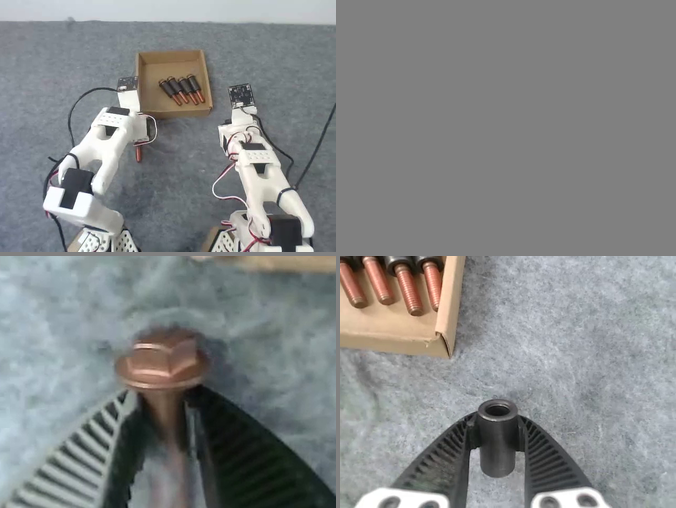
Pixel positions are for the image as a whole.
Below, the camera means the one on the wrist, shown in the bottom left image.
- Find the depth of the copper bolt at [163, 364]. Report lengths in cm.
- 11.1 cm
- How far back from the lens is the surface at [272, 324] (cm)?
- 11.9 cm
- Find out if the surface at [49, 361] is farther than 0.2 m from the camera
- Nope
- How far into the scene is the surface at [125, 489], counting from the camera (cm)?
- 10.2 cm
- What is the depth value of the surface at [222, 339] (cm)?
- 12.0 cm
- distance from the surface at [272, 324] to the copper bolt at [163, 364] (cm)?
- 2.9 cm
